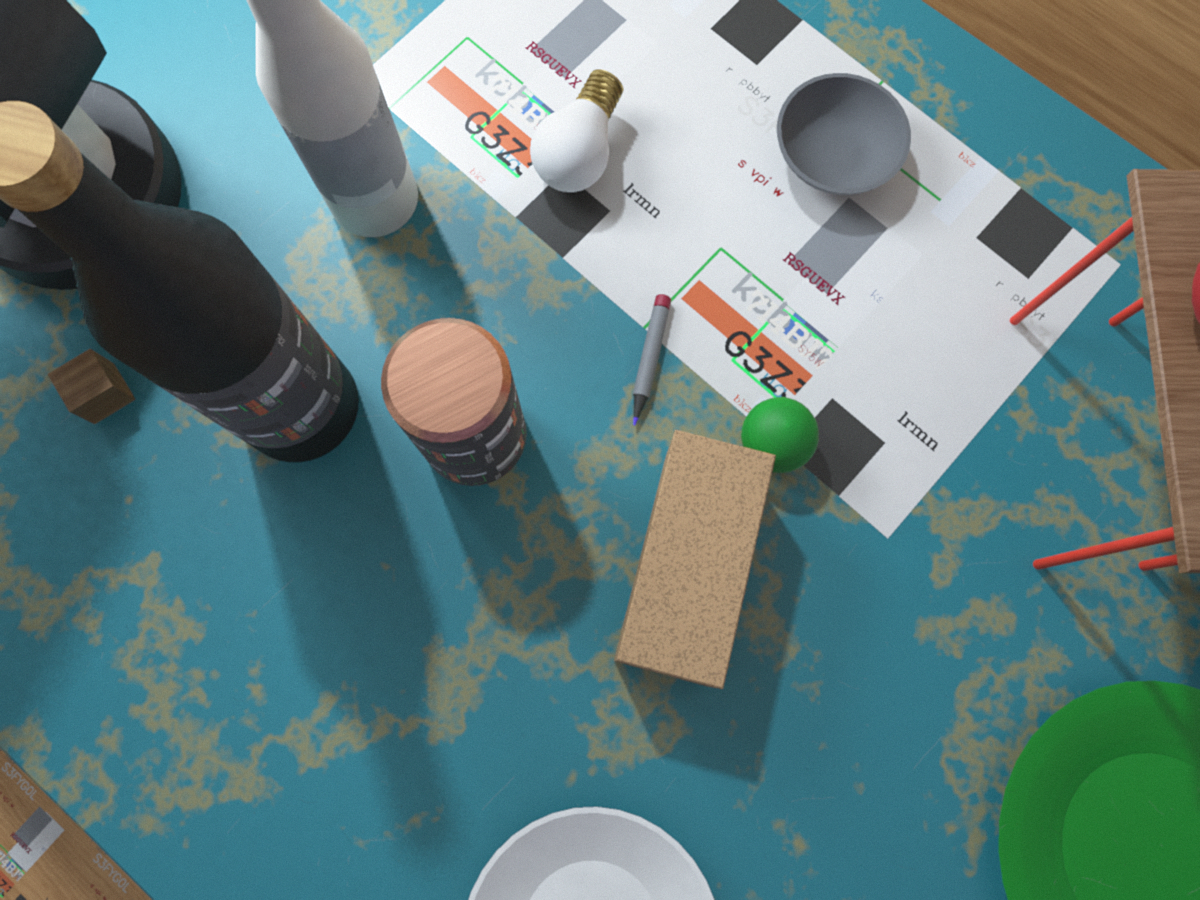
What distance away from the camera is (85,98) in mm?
595

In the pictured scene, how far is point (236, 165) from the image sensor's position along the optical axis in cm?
62.4

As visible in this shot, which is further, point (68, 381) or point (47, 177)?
point (68, 381)

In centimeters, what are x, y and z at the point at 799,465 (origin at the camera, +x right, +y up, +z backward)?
(11.9, -0.9, -55.0)

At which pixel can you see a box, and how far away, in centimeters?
[696,560], 49.9 centimeters

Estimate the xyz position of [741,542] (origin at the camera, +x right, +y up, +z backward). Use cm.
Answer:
(7.7, -5.0, -50.1)

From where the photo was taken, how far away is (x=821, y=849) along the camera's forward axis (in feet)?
1.735

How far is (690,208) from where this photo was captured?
620 millimetres

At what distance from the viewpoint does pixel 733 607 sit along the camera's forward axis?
19.41 inches

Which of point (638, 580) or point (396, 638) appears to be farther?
point (396, 638)

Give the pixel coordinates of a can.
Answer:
(456, 400)

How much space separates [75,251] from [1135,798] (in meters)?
0.604

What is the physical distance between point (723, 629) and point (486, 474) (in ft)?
0.544

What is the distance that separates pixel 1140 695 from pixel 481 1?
62.2cm

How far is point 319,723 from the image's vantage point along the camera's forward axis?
1.778 ft

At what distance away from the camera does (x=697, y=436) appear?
51.4 cm

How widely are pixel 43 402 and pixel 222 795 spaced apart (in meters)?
0.272

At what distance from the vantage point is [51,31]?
48.4cm

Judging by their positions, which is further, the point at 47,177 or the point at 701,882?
the point at 701,882
